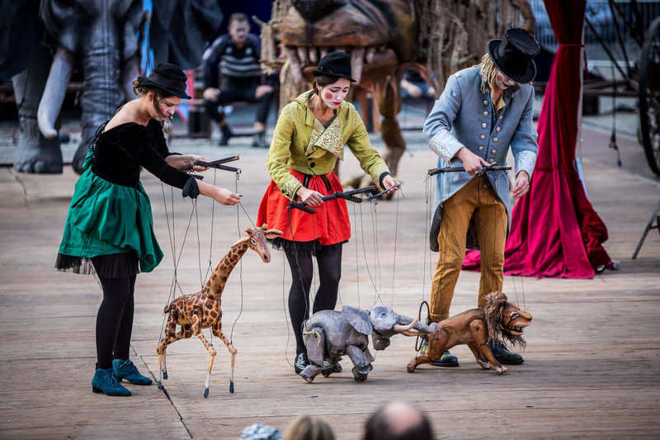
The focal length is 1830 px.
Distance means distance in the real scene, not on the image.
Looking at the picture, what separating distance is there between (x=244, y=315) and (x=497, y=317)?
255 centimetres

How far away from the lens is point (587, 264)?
11883 mm

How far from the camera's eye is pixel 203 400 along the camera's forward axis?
7328 mm

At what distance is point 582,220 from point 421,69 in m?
4.15

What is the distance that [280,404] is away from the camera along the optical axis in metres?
7.18

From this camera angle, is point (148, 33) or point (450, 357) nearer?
point (450, 357)

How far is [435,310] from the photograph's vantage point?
8461 millimetres

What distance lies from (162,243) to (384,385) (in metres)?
6.80

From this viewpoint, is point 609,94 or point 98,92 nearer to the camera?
point 98,92

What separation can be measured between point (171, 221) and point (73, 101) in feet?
46.2

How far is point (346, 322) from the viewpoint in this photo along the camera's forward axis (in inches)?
302

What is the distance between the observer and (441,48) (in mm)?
15383

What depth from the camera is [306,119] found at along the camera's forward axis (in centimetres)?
787

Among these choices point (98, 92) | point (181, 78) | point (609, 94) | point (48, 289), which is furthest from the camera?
point (609, 94)

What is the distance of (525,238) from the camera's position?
12.5 metres

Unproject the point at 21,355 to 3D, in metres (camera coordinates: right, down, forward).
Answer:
(-1.45, 0.64, 8.62)

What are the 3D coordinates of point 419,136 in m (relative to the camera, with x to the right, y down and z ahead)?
(1.38, -1.28, 28.22)

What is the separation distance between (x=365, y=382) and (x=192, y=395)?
0.77 metres

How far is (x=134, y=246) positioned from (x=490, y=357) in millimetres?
1705

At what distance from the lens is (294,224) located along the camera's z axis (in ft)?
25.8

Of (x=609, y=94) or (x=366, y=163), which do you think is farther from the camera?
(x=609, y=94)

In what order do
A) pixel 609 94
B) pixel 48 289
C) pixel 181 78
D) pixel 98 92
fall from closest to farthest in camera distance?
pixel 181 78 < pixel 48 289 < pixel 98 92 < pixel 609 94

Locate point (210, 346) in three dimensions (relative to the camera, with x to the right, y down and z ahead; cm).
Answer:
(-49, 51, 745)
